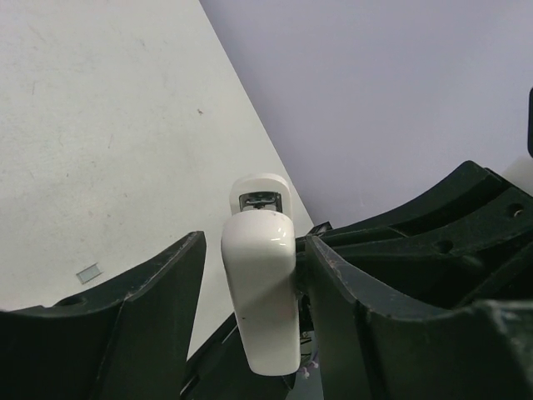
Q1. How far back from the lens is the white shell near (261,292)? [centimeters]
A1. 12.9 cm

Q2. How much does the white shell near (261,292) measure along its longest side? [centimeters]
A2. 9.7 cm

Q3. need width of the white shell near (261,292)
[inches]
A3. 1.0 in

